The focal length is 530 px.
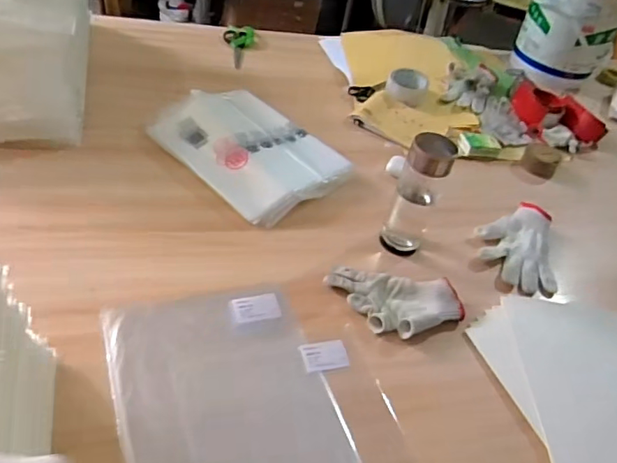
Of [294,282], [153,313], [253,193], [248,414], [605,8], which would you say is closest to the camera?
[248,414]

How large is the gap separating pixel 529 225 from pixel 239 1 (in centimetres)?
179.1

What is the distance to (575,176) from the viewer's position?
3.489ft

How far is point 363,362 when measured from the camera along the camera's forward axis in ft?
2.208

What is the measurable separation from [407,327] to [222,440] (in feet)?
0.906

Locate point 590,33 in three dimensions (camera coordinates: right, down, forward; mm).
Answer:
(650, -456, 1225)

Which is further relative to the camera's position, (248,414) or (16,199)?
(16,199)

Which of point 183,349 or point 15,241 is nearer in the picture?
point 183,349

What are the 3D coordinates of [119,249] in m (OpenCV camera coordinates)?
(-0.272, 0.027, 0.761)

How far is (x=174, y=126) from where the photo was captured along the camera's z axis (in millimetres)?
931

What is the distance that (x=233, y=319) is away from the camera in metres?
0.675

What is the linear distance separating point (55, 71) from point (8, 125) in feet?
0.374

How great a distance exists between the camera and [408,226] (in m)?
0.803

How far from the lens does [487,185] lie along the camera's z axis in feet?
3.207

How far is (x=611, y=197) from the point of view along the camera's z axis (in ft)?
4.357

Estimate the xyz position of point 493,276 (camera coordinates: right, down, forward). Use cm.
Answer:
(28.7, 7.0, 81.5)

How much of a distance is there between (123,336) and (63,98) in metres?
0.424

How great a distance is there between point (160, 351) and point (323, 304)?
22.2 centimetres

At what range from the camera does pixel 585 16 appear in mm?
1195

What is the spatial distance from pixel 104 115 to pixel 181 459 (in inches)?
25.24

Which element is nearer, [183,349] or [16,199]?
[183,349]

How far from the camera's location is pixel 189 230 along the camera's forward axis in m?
0.800

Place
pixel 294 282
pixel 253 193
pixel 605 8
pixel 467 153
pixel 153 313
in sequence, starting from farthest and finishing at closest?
pixel 605 8
pixel 467 153
pixel 253 193
pixel 294 282
pixel 153 313
